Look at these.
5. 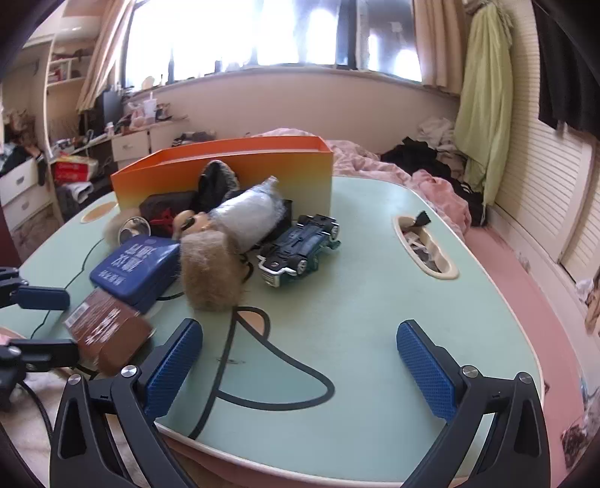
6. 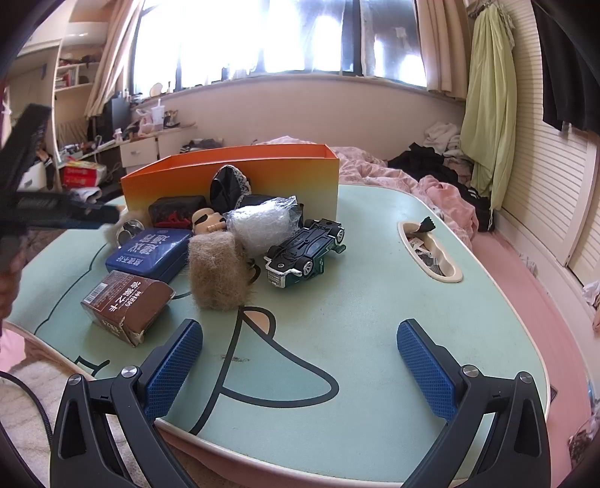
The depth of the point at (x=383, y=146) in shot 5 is 1.227m.
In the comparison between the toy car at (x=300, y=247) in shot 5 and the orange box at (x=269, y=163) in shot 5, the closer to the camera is the toy car.
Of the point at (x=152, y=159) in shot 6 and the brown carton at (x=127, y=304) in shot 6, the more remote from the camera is the point at (x=152, y=159) in shot 6.
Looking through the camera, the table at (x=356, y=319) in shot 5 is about 0.128m away.
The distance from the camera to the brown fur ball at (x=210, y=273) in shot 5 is 0.116m.
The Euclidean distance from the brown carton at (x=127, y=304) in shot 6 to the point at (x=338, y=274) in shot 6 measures 0.141m.
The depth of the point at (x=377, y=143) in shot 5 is 1.228m.
